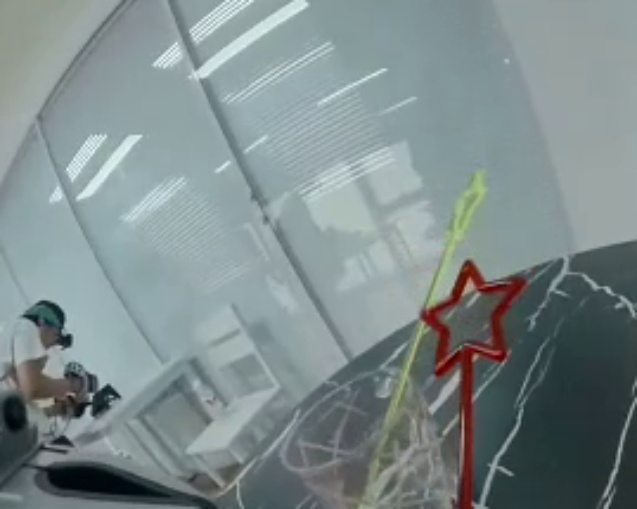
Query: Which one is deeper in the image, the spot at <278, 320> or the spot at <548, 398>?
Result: The spot at <278, 320>
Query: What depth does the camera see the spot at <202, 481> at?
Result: Approx. 2.11 metres
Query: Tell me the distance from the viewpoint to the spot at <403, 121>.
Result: Approx. 1.32 metres
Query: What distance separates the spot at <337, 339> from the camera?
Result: Approx. 1.64 metres
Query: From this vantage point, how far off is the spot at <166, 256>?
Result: Approx. 1.92 metres
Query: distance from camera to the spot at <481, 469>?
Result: Approx. 0.19 metres
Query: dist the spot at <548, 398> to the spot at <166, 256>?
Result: Approx. 1.95 metres
